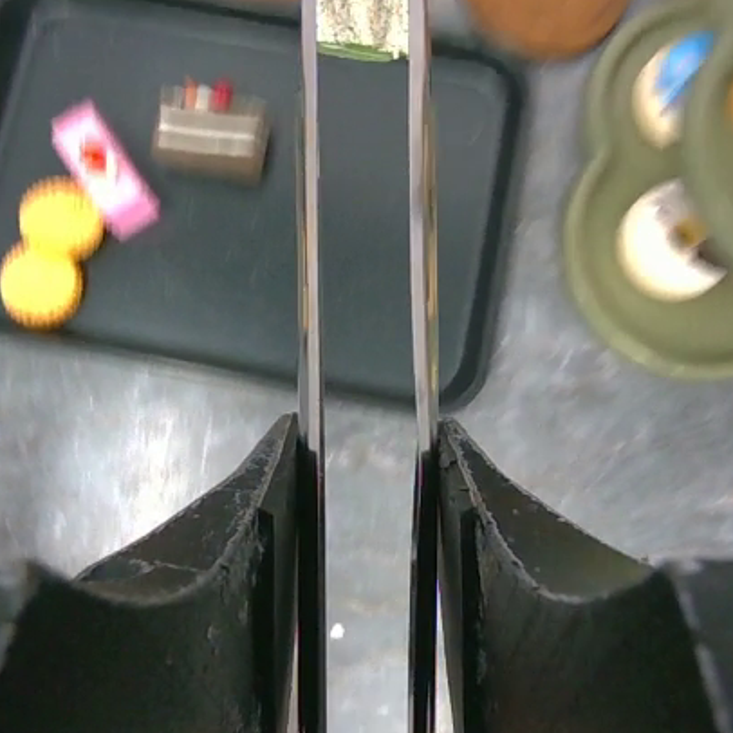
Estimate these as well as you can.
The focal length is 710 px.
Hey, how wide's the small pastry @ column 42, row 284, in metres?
0.049 m
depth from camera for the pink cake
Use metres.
0.411 m
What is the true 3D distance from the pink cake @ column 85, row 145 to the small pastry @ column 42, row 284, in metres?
0.087 m
